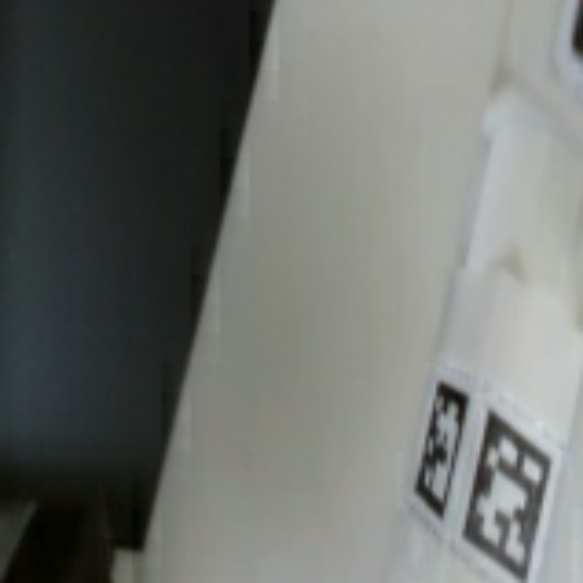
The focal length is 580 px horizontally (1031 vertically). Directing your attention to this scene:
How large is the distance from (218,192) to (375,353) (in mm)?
59

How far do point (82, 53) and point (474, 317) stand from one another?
125 mm

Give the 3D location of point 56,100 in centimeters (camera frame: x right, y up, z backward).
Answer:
(-7.2, 3.3, -18.0)

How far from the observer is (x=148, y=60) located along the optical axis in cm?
17.9

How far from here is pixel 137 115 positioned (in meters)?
0.181

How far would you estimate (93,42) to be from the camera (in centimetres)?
17.8

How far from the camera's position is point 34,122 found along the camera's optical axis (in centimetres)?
18.1

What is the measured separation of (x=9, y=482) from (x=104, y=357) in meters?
0.040

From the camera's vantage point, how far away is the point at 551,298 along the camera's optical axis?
0.534 ft

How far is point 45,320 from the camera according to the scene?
0.622 feet

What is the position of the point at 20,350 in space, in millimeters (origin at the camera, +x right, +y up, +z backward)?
(-87, -10, -191)

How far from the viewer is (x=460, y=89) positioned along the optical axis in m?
0.178

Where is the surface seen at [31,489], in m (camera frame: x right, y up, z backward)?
(-0.086, -0.037, -0.198)

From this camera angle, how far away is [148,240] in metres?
0.187

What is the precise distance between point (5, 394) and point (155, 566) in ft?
0.189

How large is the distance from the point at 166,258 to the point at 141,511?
0.165 feet

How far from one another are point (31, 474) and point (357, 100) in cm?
12.7

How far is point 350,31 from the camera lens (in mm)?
177
